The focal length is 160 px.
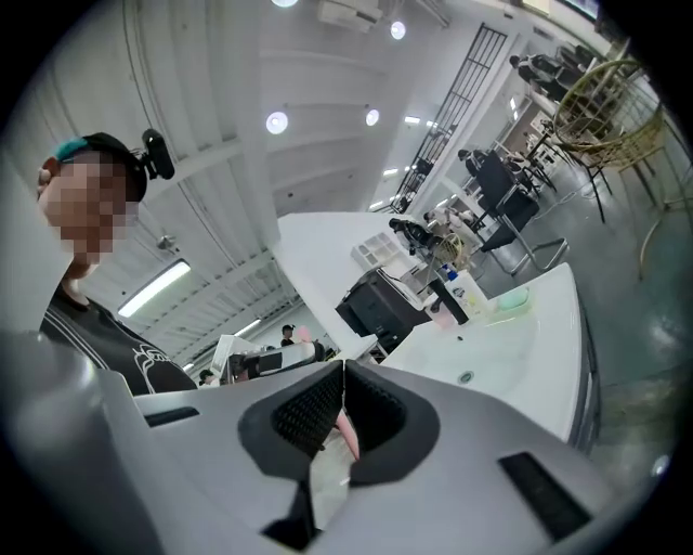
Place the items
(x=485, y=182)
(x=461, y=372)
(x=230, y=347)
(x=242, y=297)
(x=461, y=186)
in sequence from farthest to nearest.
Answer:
(x=461, y=186) > (x=242, y=297) > (x=485, y=182) > (x=461, y=372) > (x=230, y=347)

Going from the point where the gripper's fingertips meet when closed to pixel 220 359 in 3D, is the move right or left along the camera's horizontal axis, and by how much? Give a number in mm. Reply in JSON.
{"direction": "left", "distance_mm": 184}

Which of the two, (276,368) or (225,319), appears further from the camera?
(225,319)

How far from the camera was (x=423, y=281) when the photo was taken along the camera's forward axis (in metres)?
2.97

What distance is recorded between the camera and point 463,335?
0.40 metres

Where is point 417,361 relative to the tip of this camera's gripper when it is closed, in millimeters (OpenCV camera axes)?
(243, 221, 380)

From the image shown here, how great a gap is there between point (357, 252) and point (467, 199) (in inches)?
155.17

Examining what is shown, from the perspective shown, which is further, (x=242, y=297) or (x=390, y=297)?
(x=242, y=297)

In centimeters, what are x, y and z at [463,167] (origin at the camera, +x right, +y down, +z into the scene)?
(344.8, -327.5, 363.8)

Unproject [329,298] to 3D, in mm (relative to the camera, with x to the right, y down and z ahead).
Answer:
(-234, 275, 2269)

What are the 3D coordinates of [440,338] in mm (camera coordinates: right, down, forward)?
(324, 207, 504)

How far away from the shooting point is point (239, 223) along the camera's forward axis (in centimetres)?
191.2

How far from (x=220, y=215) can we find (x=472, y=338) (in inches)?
94.63

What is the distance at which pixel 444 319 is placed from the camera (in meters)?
0.53

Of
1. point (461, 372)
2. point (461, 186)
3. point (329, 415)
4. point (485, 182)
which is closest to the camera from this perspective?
point (329, 415)

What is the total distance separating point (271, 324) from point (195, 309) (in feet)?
7.08

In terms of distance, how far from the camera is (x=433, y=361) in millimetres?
412

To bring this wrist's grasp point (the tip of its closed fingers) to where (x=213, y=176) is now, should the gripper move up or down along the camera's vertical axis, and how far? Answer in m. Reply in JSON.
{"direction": "up", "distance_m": 1.078}

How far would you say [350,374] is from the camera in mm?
96

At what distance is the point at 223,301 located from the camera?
2943 millimetres

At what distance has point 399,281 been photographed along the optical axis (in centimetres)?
204.1

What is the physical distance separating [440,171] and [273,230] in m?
5.19

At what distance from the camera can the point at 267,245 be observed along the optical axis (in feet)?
7.80

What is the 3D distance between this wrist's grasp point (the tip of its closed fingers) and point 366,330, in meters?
2.05

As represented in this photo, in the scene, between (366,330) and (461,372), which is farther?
(366,330)

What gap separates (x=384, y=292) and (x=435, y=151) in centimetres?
525.2

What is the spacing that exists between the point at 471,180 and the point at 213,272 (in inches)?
262.78
